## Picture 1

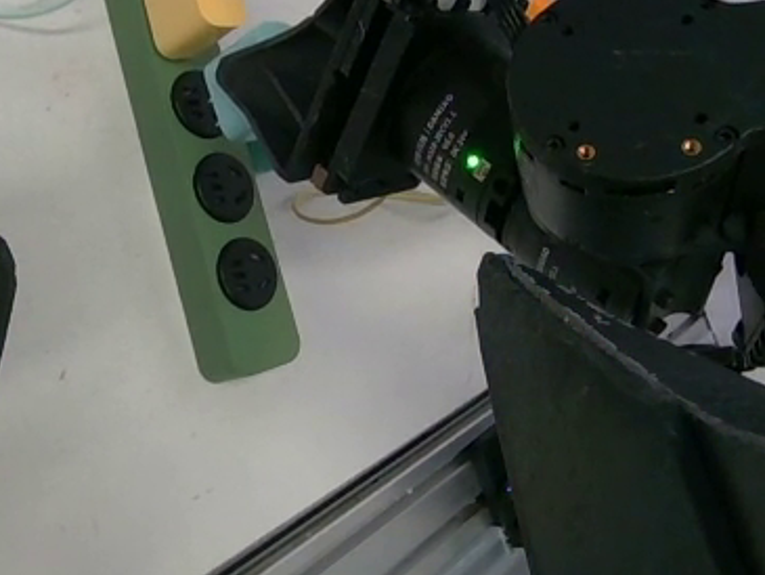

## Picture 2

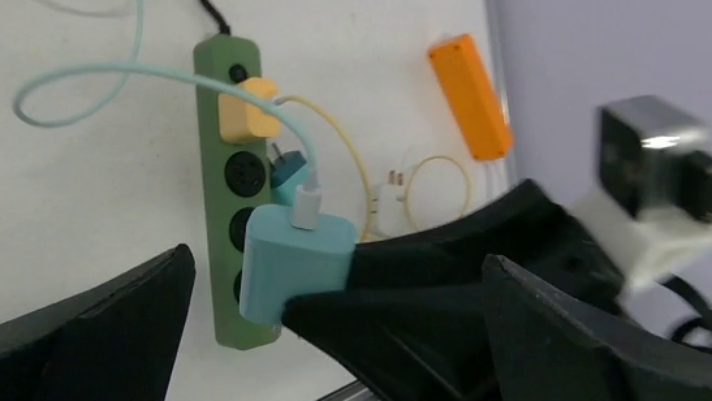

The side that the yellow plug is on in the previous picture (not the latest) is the left.
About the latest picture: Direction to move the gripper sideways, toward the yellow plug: left.
